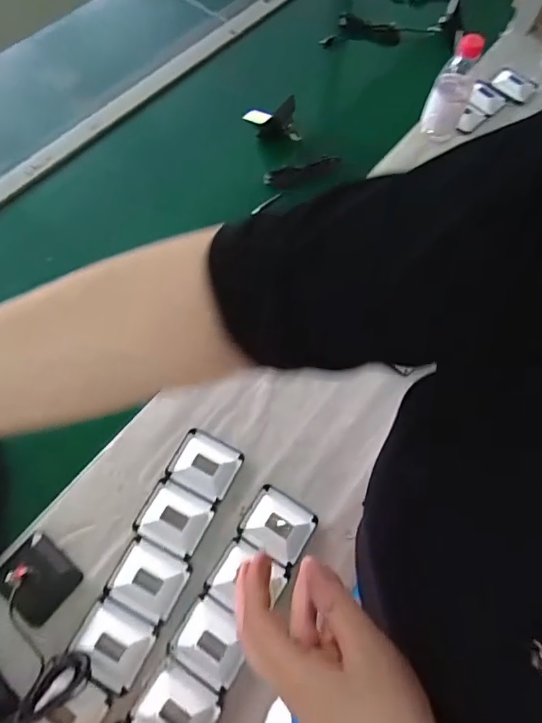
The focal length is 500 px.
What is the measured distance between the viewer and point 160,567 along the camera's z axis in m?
0.593

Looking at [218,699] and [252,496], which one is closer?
[218,699]

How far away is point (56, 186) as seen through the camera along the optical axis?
32.73 inches

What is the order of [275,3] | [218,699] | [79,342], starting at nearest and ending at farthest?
[79,342]
[218,699]
[275,3]

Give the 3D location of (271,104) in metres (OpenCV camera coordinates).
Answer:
(0.001, -0.568, 1.055)

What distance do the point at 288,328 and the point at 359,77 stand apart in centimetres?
100.0

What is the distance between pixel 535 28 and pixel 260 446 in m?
1.105

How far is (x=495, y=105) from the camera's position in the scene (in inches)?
36.25

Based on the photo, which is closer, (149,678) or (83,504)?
(149,678)

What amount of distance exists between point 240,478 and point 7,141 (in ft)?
2.531

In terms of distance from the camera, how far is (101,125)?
838mm

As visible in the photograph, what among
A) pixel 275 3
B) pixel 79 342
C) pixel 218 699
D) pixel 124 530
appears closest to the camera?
pixel 79 342

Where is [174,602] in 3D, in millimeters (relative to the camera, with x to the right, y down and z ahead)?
(-107, 267, 587)

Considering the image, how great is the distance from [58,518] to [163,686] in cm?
21.6

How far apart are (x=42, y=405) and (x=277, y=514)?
15.73 inches

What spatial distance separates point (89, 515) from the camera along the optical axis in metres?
0.621

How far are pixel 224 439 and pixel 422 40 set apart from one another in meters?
0.944

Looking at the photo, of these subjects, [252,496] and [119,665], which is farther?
[252,496]

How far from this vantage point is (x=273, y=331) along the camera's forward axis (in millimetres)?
295

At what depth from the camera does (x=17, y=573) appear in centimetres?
54.8

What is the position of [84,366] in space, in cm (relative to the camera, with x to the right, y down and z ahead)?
(-10.4, 0.2, 28.4)

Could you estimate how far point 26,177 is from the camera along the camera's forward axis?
799 mm

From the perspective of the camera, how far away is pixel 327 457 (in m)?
0.637
